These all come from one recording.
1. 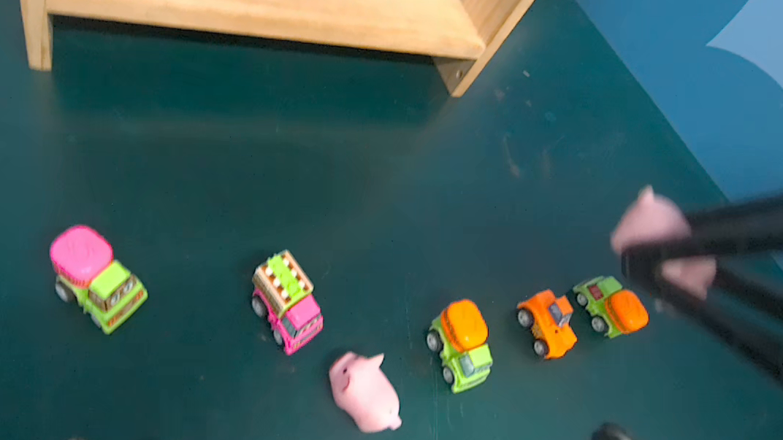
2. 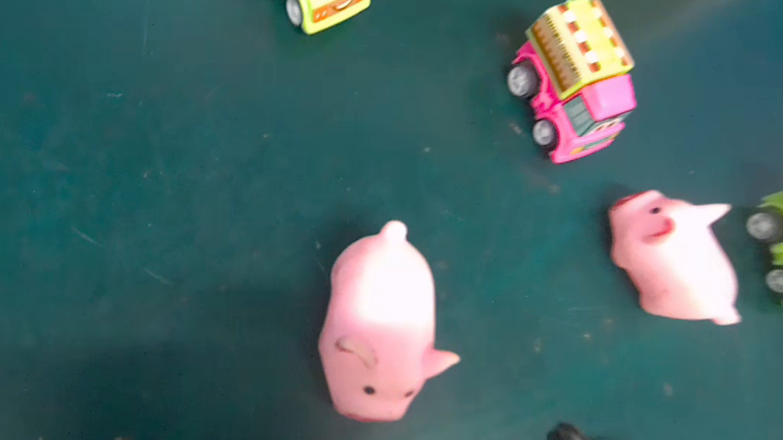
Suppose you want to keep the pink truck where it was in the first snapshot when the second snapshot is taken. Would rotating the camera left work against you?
Yes.
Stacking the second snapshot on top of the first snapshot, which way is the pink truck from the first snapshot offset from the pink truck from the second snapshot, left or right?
Left.
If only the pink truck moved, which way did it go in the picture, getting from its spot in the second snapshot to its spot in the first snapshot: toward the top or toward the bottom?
Toward the bottom.
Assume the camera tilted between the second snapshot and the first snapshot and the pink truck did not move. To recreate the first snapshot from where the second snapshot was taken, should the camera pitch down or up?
Up.
